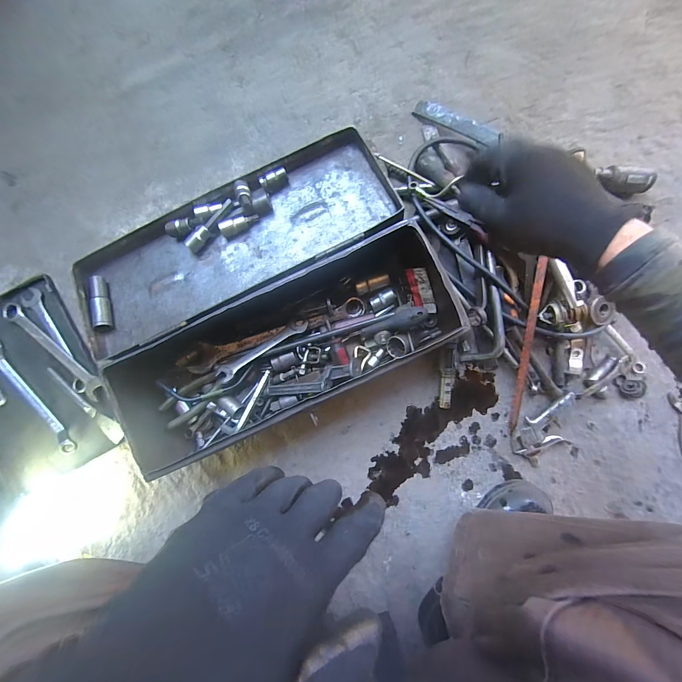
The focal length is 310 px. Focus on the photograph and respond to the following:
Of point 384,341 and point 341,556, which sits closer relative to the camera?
point 341,556

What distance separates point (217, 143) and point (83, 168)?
24.2 centimetres

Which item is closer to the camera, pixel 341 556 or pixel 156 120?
pixel 341 556

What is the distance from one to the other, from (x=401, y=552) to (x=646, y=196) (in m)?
0.723

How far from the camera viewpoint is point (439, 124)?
521 mm

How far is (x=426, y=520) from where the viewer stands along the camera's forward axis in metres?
0.511

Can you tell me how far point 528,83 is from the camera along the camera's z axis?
53.9 cm

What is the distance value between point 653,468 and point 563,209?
20.32 inches

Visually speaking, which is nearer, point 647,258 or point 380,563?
point 647,258

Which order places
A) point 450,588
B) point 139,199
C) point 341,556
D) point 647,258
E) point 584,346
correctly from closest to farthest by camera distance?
point 341,556 → point 647,258 → point 450,588 → point 584,346 → point 139,199

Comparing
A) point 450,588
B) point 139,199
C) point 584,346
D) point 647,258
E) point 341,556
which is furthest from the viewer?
point 139,199

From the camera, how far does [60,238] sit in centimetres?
55.5

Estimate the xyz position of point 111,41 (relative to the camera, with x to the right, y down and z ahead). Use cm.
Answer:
(-41.7, -54.4, 56.3)

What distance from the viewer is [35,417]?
0.530 m

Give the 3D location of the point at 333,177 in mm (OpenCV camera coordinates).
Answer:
(-11, -230, 438)

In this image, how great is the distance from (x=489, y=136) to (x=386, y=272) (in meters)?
0.270

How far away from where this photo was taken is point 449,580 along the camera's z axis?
1.378ft

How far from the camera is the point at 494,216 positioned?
0.945 ft

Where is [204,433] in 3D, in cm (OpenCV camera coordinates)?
(-22.4, 15.0, 50.7)

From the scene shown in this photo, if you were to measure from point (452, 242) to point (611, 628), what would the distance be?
44.2cm

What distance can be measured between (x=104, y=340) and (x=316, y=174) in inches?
14.65

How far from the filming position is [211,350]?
0.473 meters

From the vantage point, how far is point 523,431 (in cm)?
49.1
